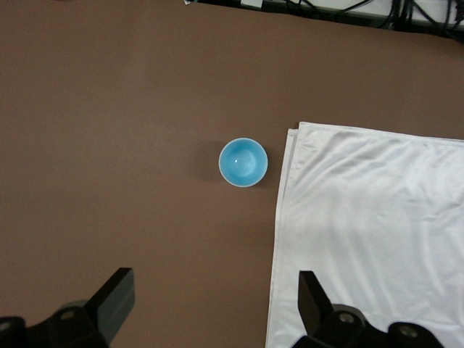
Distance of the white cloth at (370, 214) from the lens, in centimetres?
52.6
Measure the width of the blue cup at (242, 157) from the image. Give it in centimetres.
8.5
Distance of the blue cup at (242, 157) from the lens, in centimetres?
51.8
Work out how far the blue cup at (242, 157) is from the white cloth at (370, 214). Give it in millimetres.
262
